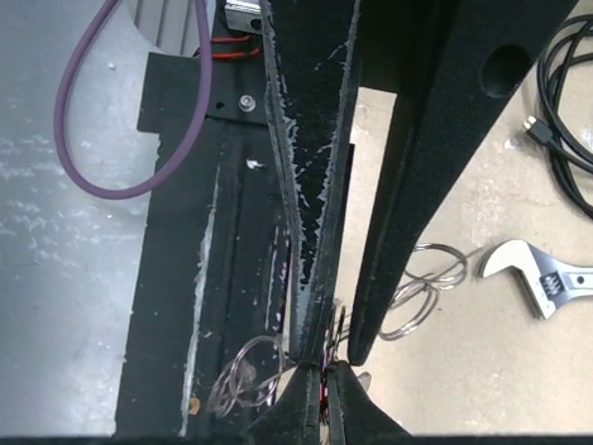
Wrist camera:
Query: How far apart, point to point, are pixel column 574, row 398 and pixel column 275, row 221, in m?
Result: Roughly 0.281 m.
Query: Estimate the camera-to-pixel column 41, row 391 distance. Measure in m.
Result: Roughly 0.395 m.
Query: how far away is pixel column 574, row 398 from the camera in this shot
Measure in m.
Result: Roughly 0.423 m.
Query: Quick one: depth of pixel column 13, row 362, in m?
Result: Roughly 0.398 m.
